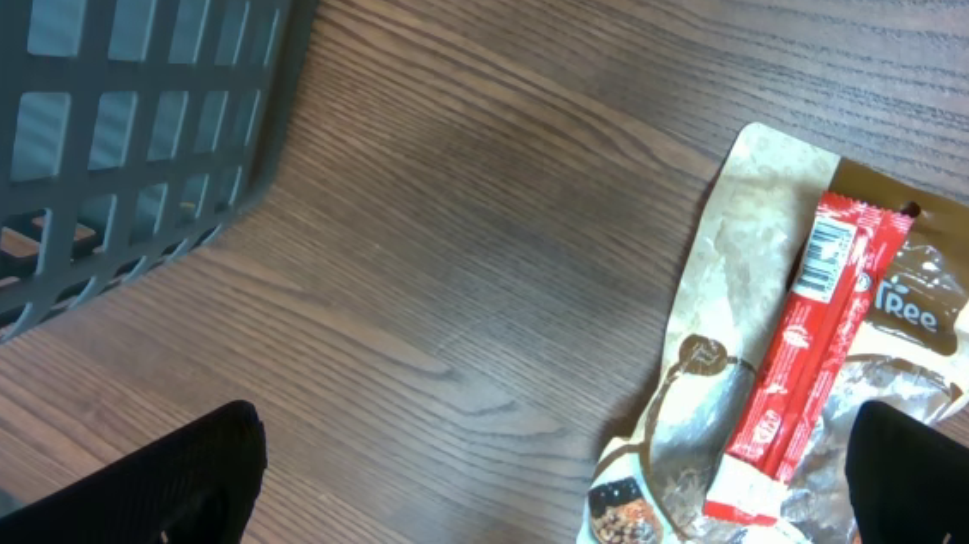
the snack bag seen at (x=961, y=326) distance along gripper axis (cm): 11.8
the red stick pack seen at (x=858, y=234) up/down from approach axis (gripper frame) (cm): down by 2.2
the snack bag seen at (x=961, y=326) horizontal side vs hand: right
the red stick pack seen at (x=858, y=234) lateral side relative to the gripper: right
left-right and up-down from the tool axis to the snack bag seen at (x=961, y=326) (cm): right by 17.2 / down by 6.2
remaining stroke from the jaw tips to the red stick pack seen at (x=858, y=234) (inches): 4.8
